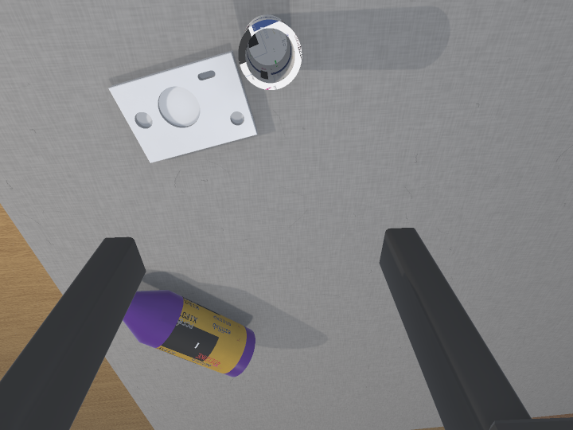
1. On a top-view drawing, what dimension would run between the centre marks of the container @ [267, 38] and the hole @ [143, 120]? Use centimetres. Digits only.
11.8
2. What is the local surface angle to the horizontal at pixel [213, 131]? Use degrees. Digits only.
0
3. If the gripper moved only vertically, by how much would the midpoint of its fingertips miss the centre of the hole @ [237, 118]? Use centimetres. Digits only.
1.9
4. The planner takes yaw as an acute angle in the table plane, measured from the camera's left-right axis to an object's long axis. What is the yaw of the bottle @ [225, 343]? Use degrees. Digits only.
44
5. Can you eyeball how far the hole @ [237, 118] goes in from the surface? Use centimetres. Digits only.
0.5
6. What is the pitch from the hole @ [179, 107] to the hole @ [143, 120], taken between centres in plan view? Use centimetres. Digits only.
3.2
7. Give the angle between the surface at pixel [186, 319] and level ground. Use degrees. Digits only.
69
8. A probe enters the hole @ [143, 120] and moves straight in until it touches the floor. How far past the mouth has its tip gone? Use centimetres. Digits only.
0.5
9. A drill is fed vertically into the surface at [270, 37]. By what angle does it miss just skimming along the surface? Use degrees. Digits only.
90
